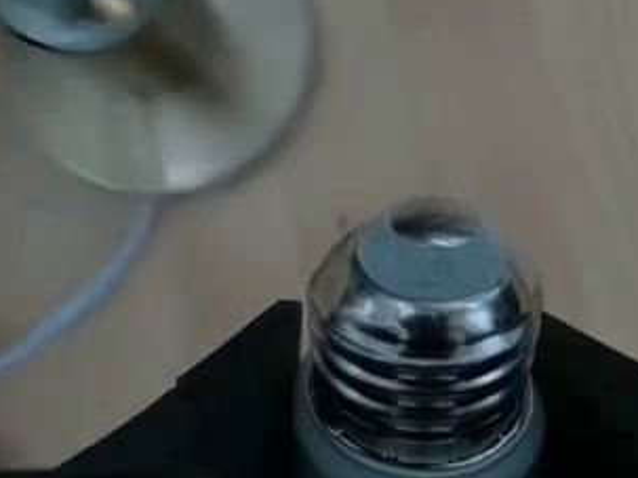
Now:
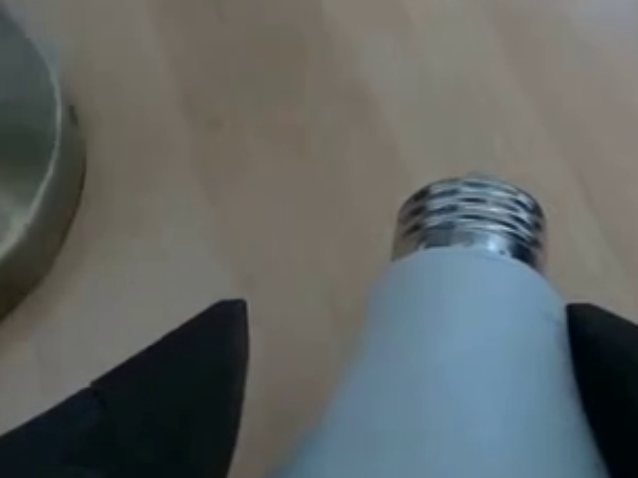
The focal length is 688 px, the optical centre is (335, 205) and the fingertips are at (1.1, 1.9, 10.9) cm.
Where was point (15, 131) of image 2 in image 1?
[281, 43]
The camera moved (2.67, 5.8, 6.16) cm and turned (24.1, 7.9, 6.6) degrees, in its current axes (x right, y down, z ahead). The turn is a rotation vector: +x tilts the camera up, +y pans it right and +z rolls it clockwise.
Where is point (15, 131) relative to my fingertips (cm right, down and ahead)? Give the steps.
In image 1: (281, 43)
Lens distortion: small
Corrected for the turn = (281, 43) rotated by (-24.1, -7.9, -6.6) degrees = (182, 350)
Shift in y = 350 - 131 = 219 px
Pixels from centre = 350 - 205 = 145 px
Depth = (focal length · move down - pixels from centre · move ahead) / shift = (688 · 5.8 - 145 · 6.16) / 219 = (3990.4 - 893.2) / 219 = 3097.2 / 219 = 14.1 cm
Right of the camera = (x - centre x) · depth / focal length = (15 - 335) · 14.1 / 688 = -6.6 cm
Down from the camera = (y - centre y) · depth / focal length = (131 - 205) · 14.1 / 688 = -1.5 cm
Offset = (right, down, depth) - fingertips = (-6.6, -1.5, 14.1) - (1.1, 1.9, 10.9) = (-7.7, -3.4, 3.2) cm
Would the fingertips close on that exact spot? no
